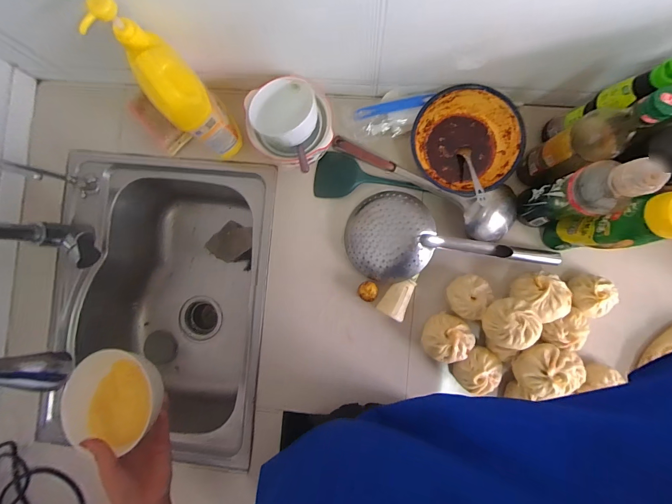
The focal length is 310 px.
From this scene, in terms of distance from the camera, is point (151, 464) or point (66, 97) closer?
point (151, 464)

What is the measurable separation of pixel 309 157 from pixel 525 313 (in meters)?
0.42

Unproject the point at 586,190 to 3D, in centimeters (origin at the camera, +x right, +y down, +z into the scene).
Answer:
(32.8, -8.1, 41.0)

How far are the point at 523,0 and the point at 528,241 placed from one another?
38.7cm

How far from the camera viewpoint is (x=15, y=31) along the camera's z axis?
498mm

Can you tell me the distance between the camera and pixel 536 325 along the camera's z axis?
1.561ft

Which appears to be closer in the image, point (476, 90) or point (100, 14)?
point (100, 14)

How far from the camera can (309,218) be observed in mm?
597

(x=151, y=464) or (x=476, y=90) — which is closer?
(x=151, y=464)

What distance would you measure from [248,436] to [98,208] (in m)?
0.54

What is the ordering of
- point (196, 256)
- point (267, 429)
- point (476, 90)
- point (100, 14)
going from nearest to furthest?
point (100, 14) < point (476, 90) < point (267, 429) < point (196, 256)

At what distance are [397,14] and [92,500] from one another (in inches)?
43.63

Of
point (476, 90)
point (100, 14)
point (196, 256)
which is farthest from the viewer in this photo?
point (196, 256)

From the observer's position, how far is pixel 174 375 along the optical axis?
0.81m

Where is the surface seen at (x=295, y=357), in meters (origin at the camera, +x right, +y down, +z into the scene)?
(-0.078, 0.202, 0.598)

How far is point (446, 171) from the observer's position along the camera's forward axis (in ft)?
1.80

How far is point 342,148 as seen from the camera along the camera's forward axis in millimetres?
582

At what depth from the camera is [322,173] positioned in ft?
1.92

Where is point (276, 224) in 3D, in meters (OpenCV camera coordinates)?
(-0.116, -0.053, 0.606)

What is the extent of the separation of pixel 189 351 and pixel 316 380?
42.7 cm

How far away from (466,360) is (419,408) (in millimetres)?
185

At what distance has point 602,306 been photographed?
513mm

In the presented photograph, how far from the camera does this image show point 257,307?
606 millimetres
